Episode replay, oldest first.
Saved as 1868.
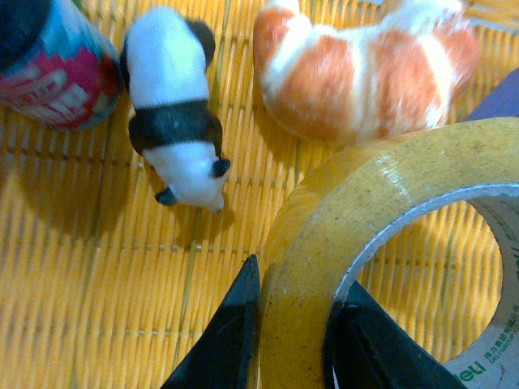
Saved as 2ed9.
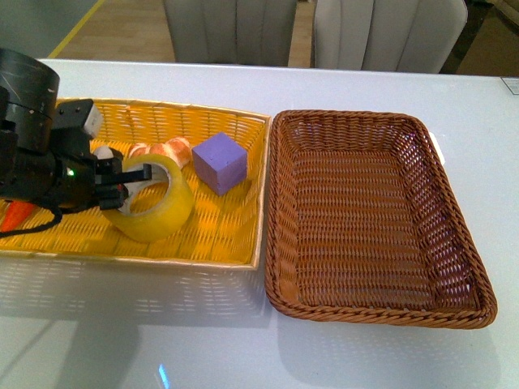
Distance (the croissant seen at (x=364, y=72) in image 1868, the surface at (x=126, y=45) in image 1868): 8.8 centimetres
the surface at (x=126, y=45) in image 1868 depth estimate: 11.6 centimetres
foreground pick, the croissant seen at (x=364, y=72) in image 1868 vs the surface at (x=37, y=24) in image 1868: The surface at (x=37, y=24) in image 1868
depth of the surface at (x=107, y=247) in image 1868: 15.0 centimetres
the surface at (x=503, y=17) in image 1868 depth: 18.2 centimetres
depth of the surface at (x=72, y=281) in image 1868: 14.6 centimetres
